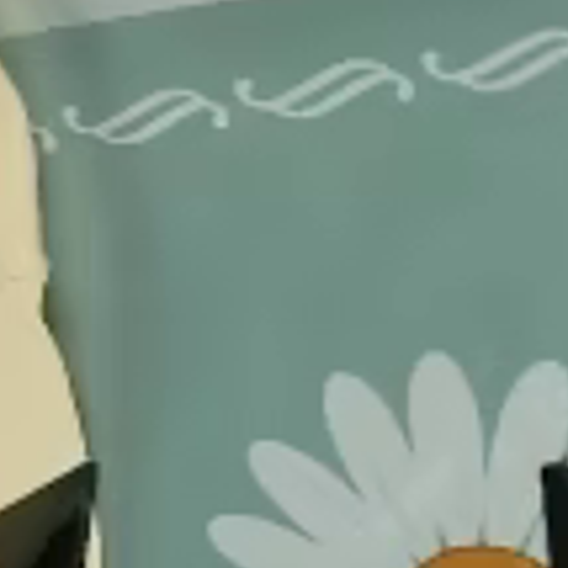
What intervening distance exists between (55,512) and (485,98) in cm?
11.4

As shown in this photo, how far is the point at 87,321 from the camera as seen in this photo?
0.862 ft

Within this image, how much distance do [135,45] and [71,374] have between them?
2.94 inches

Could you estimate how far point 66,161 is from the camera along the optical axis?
25.1 cm

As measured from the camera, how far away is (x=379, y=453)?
0.856 ft

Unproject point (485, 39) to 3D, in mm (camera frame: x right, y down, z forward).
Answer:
(38, -46, 227)

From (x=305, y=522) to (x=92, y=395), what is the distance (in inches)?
2.15

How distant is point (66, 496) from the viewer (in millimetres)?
178

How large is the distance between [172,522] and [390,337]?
6.8 centimetres

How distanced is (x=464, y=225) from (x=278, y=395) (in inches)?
2.16

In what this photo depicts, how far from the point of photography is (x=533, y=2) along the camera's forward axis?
224 millimetres

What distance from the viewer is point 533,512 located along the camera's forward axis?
26.0 centimetres

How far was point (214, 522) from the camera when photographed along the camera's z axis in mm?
274

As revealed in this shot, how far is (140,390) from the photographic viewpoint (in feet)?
0.872

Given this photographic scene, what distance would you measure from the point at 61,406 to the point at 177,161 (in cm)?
6.4

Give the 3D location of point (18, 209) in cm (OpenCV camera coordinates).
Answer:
(-5.6, -1.6, 25.7)

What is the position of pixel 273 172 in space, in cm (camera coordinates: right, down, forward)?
(-0.2, -2.2, 24.4)

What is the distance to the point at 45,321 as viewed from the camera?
26.6 cm
